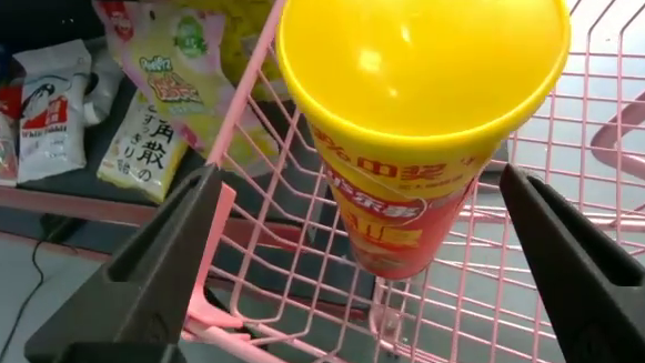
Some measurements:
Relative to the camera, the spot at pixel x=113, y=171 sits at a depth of 50.5 cm.
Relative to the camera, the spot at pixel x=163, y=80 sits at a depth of 36.3 cm.
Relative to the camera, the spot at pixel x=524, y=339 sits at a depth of 71.0 cm.
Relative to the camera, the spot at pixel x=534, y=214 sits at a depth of 9.6 cm.
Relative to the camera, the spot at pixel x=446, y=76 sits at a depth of 7.5 cm.
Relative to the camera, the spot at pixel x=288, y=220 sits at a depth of 41.1 cm.
